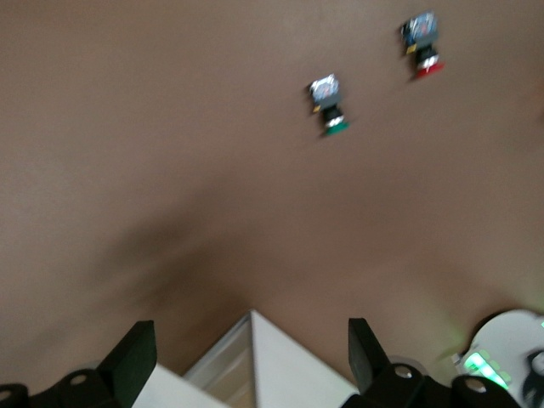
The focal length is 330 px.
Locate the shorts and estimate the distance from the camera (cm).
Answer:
I don't see any shorts in this image.
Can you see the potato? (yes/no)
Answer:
No.
What distance separates the red-capped button from the camera (cm)?
Answer:
Around 45.5cm.
how far is the point at (201, 207) from the point at (491, 236) in real life
Give it in cm.
Answer:
It comes to 51.2cm.
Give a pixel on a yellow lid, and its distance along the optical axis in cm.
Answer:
I'd need a view that shows the yellow lid, and this one doesn't.
Find the green-capped button and give the pixel.
Answer:
(330, 106)
